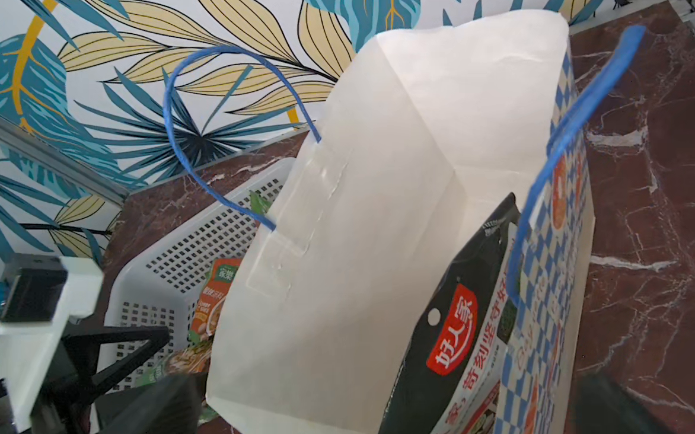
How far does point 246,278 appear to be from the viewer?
0.293 meters

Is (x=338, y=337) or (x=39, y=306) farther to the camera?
(x=338, y=337)

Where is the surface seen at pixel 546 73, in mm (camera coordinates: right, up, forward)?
(146, 98, 273)

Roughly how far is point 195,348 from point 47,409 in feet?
1.094

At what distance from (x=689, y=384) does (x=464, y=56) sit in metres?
0.334

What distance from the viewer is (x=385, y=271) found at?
16.50 inches

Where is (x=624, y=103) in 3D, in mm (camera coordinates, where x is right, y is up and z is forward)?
(357, 136, 472)

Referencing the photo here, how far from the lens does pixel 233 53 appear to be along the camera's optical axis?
66.7 centimetres

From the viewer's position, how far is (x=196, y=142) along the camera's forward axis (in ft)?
2.815

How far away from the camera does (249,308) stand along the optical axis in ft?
0.966

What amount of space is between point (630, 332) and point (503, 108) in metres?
0.243

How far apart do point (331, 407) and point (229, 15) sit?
0.539 metres

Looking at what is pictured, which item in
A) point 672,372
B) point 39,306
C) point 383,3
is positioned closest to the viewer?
point 39,306

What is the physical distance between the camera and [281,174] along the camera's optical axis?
0.587 meters

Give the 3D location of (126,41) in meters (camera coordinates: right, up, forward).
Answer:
(-0.361, 0.272, 0.664)

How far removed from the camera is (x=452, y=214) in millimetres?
494

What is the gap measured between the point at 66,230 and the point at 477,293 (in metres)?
0.965

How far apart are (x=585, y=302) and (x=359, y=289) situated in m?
0.240

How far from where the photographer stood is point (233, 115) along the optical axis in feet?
2.596

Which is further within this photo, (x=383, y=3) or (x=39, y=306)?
(x=383, y=3)

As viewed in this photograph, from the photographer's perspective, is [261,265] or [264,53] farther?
[264,53]

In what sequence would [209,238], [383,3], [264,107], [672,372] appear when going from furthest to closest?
[264,107]
[209,238]
[383,3]
[672,372]

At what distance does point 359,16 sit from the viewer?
600mm
